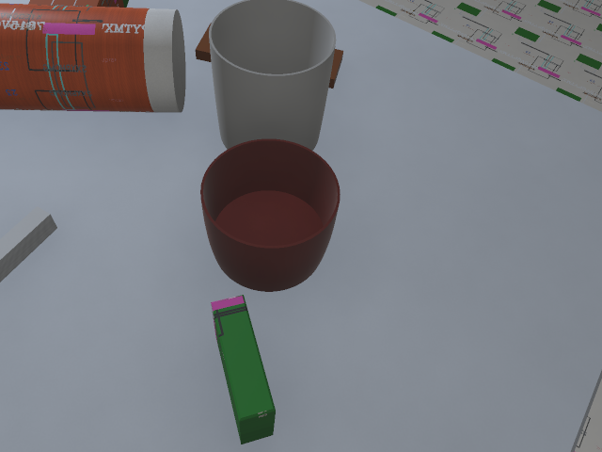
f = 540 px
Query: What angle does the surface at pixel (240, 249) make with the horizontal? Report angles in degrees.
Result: 90 degrees.
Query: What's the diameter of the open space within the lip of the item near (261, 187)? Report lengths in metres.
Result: 0.062 m.
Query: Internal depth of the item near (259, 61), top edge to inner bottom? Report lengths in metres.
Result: 0.061 m.
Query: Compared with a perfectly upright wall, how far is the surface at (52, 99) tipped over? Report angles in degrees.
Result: 10 degrees.
